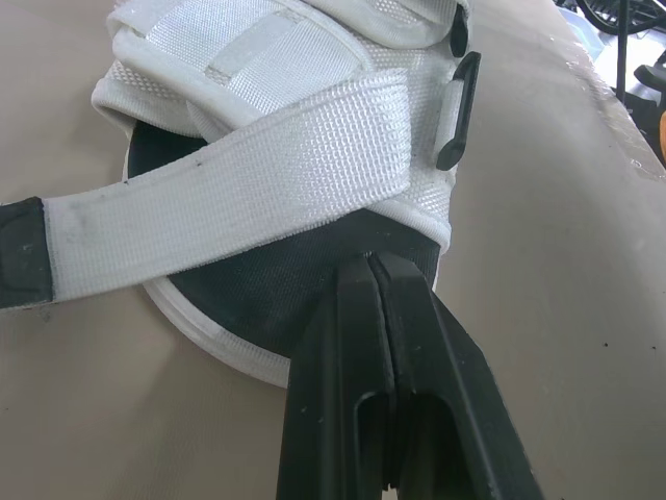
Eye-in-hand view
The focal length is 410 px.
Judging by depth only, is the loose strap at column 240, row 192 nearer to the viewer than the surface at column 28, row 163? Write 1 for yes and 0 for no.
1
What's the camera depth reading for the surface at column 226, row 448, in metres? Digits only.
0.091
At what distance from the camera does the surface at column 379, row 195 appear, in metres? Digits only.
0.089
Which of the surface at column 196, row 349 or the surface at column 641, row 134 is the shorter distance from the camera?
surface at column 196, row 349
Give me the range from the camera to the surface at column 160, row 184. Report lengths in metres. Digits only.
0.091
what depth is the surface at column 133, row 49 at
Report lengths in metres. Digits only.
0.099
